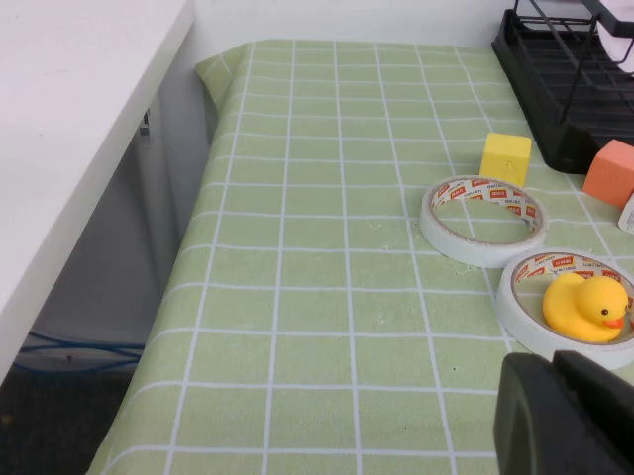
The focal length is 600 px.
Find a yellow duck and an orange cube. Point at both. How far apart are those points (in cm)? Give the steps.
Yellow duck: at (584, 310), depth ≈ 36.2 cm
Orange cube: at (613, 173), depth ≈ 48.1 cm
Difference across the image ≈ 12.3 cm
Depth difference = 48.1 − 36.2 = 11.9 cm
Straight-line distance = √(difference across the image² + depth difference²) = √(12.3² + 11.9²) = 17.1 cm
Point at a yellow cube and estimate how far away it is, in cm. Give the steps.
Location: (505, 157)
Edges: (482, 153), (529, 163)
Span in the image = √((529 − 482)² + (163 − 153)²) = 48 px
Real span ≈ 3.6 cm
Distance from the camera = focal length × real span / span in the image = 600 × 3.6 / 48 = 45.0 cm
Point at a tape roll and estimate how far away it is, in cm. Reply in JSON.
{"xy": [530, 317], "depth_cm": 36.9}
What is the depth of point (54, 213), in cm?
42.9
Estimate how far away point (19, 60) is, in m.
0.616
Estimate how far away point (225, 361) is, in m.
0.355
